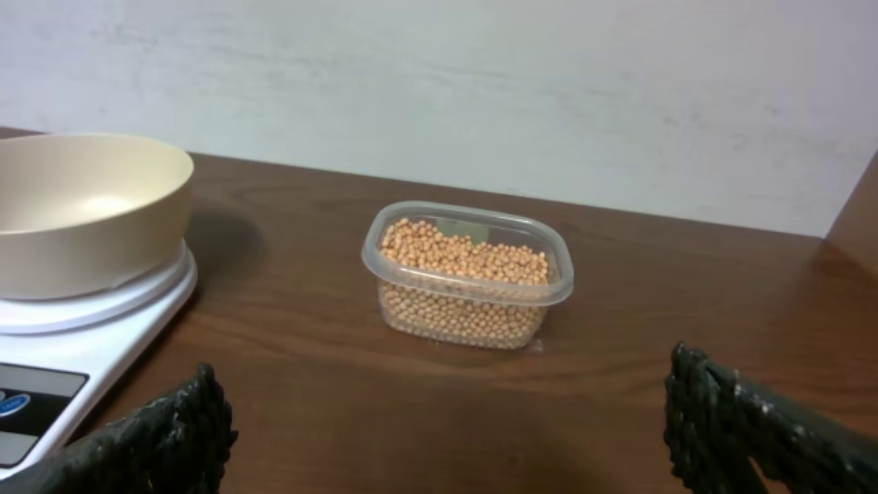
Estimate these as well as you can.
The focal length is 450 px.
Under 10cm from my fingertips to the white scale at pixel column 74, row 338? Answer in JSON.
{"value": false}

